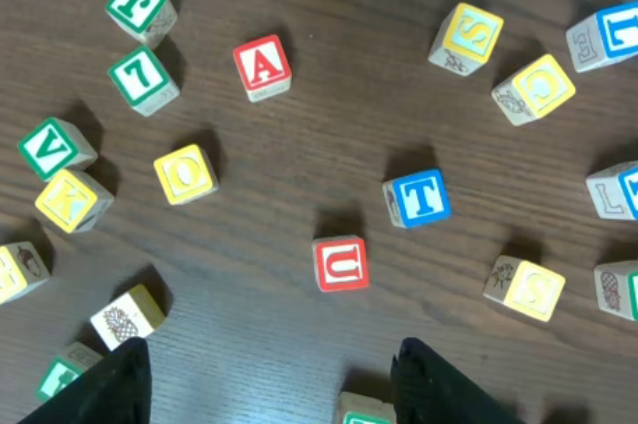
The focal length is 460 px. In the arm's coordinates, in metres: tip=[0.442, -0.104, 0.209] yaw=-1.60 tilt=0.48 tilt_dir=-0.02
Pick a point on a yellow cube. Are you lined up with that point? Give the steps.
Yellow cube: at (186, 175)
Where the gripper would land: (267, 262)
Offset right in the image: about -0.051 m
Offset up in the image: about 0.057 m
Image right, in the arm's axes = (cos(yaw), sin(yaw)) = (cos(-1.60), sin(-1.60)) = (-0.029, -1.000)
Image up, in the arm's axes = (-sin(yaw), cos(yaw)) = (1.000, -0.029)
Move = offset right * image right + offset up * image up = -0.051 * (-0.029, -1.000) + 0.057 * (1.000, -0.029) = (0.058, 0.049) m
Goal = tip + move = (0.442, -0.104) + (0.058, 0.049) = (0.500, -0.055) m
Length of the move = sqrt(0.058^2 + 0.049^2) = 0.076 m
Lined up (within 0.02 m)? 0.076 >= 0.02, so no
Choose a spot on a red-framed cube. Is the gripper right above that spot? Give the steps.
Red-framed cube: at (260, 57)
Where the gripper would land: (267, 262)
Offset right in the image: about -0.006 m
Offset up in the image: about 0.129 m
Image right, in the arm's axes = (cos(yaw), sin(yaw)) = (cos(-1.60), sin(-1.60)) = (-0.029, -1.000)
Image up, in the arm's axes = (-sin(yaw), cos(yaw)) = (1.000, -0.029)
Move = offset right * image right + offset up * image up = -0.006 * (-0.029, -1.000) + 0.129 * (1.000, -0.029) = (0.129, 0.002) m
Goal = tip + move = (0.442, -0.104) + (0.129, 0.002) = (0.571, -0.102) m
Length of the move = sqrt(0.129^2 + 0.002^2) = 0.129 m
Lined up (within 0.02 m)? 0.129 >= 0.02, so no
